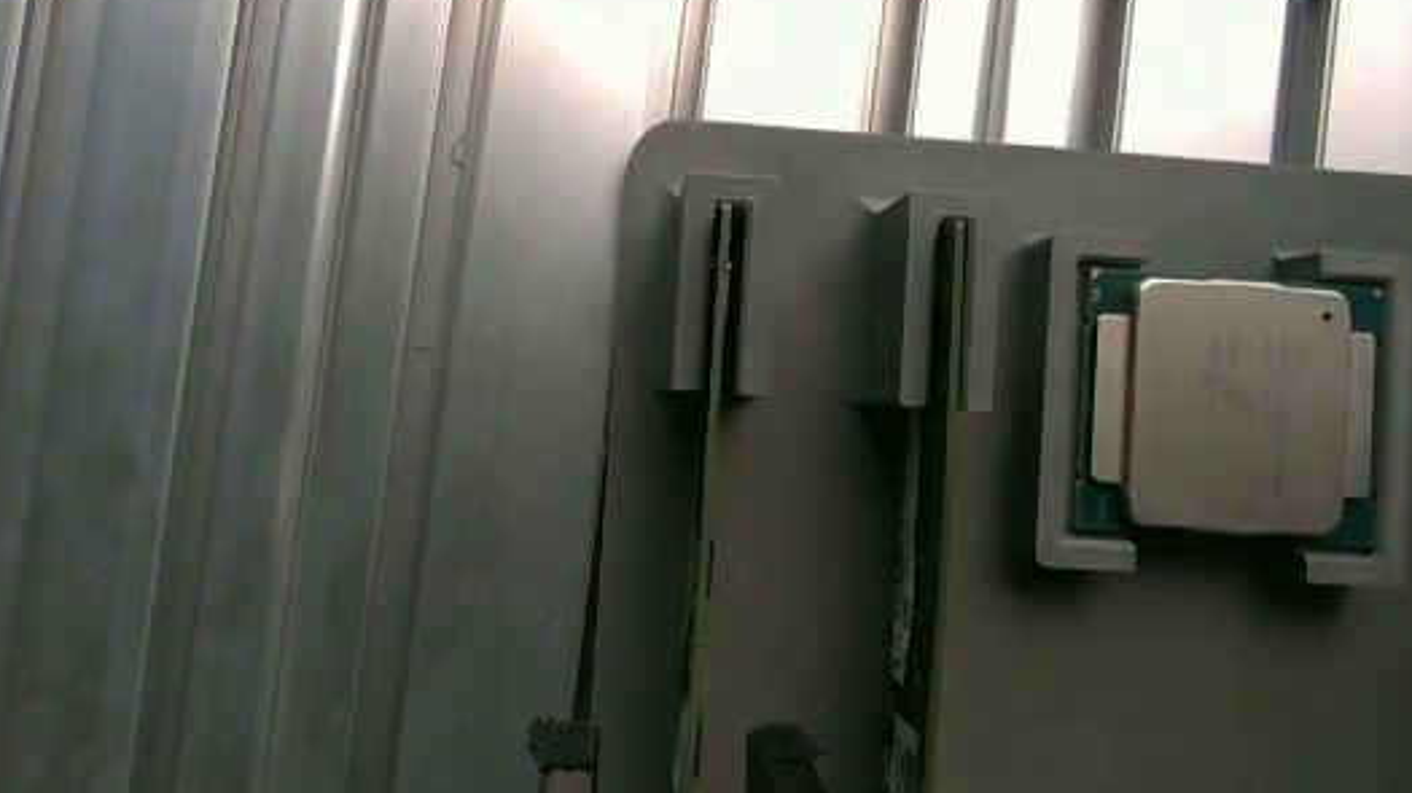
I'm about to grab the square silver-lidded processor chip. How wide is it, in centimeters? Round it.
4
